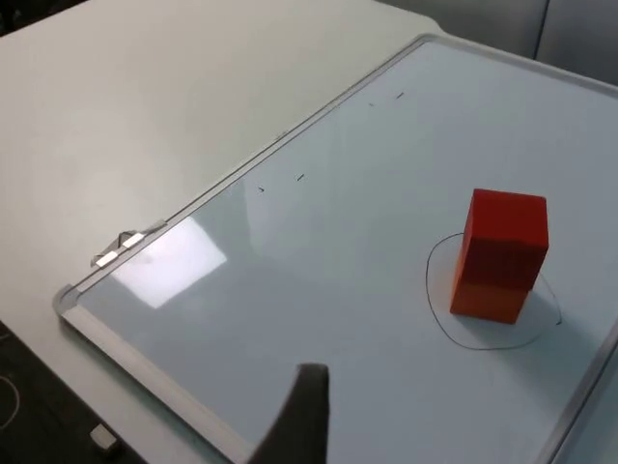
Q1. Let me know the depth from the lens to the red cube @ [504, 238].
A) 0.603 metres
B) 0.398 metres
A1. B

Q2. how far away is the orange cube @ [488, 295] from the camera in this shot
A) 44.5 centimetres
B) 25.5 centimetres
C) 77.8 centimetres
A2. A

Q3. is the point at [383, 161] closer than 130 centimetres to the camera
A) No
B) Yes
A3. B

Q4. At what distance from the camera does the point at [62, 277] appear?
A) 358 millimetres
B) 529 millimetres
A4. B

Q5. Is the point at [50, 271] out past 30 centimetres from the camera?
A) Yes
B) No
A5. A

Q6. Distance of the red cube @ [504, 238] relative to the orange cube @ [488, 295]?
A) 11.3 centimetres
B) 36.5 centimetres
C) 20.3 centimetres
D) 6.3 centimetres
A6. D

